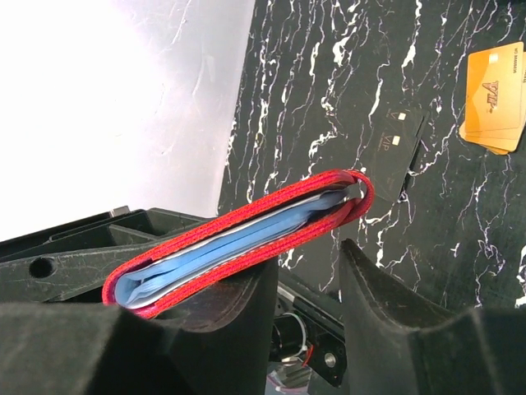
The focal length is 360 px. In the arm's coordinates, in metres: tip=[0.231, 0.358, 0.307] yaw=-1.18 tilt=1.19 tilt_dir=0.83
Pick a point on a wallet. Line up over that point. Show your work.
Wallet: pixel (246, 236)
Spot straight below the gripper: (307, 246)
Gap right in the image ≈ 0.022 m, after correcting for the viewing angle (in raw pixels, the point is left of the landing spot)
Gap up in the image ≈ 0.003 m
Image right, in the arm's axes = (cos(yaw), sin(yaw)) = (cos(-1.18), sin(-1.18)) = (0.381, -0.925)
Image up, in the arm's axes = (-sin(yaw), cos(yaw)) = (0.925, 0.381)
Move = gap right · image right + gap up · image up = 0.022 · (0.381, -0.925) + 0.003 · (0.925, 0.381) = (0.011, -0.019) m
Target = tip + move = (0.231, 0.358) + (0.011, -0.019) = (0.242, 0.339) m
Distance to move = √(0.011² + (-0.019)²) = 0.022 m
Lined up before moving (within 0.02 m)? 0.022 ≥ 0.02, so no
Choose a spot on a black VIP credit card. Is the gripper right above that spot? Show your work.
Black VIP credit card: pixel (387, 156)
Spot straight below the gripper: (307, 246)
Gap right in the image ≈ -0.146 m, after correcting for the viewing angle (in raw pixels, the point is right of the landing spot)
Gap up in the image ≈ 0.114 m
Image right, in the arm's axes = (cos(yaw), sin(yaw)) = (cos(-1.18), sin(-1.18)) = (0.381, -0.925)
Image up, in the arm's axes = (-sin(yaw), cos(yaw)) = (0.925, 0.381)
Move = gap right · image right + gap up · image up = -0.146 · (0.381, -0.925) + 0.114 · (0.925, 0.381) = (0.050, 0.178) m
Target = tip + move = (0.231, 0.358) + (0.050, 0.178) = (0.281, 0.536) m
Distance to move = √(0.050² + 0.178²) = 0.185 m
Lined up (within 0.02 m)? 0.185 ≥ 0.02, so no
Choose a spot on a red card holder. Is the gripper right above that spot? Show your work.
Red card holder: pixel (334, 178)
Spot straight below the gripper: (307, 246)
Gap right in the image ≈ 0.039 m
Gap up in the image ≈ 0.019 m
Image right, in the arm's axes = (cos(yaw), sin(yaw)) = (cos(-1.18), sin(-1.18)) = (0.381, -0.925)
Image up, in the arm's axes = (-sin(yaw), cos(yaw)) = (0.925, 0.381)
Move = gap right · image right + gap up · image up = 0.039 · (0.381, -0.925) + 0.019 · (0.925, 0.381) = (0.032, -0.029) m
Target = tip + move = (0.231, 0.358) + (0.032, -0.029) = (0.263, 0.329) m
Distance to move = √(0.032² + (-0.029)²) = 0.043 m
Lined up (within 0.02 m)? 0.043 ≥ 0.02, so no
